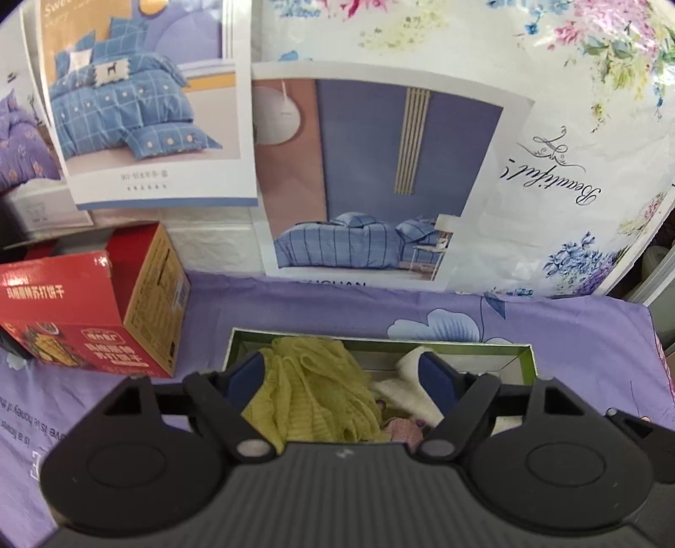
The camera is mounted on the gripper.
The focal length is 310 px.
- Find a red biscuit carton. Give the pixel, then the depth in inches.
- column 85, row 312, 7 in
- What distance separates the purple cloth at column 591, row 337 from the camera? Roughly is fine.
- 13 in.
